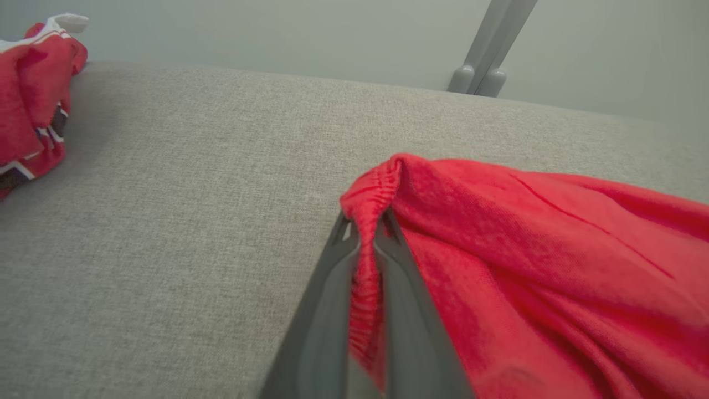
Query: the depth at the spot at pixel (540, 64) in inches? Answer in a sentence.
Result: It's 19.6 inches away.
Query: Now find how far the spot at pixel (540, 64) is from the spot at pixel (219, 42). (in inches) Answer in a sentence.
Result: That's roughly 23.5 inches.
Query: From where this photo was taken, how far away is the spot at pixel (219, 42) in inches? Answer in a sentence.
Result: I'd say 18.9 inches.
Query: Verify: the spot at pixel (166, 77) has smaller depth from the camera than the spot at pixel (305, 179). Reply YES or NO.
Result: NO
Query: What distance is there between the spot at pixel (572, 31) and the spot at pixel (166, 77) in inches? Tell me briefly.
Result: Somewhere around 23.7 inches.
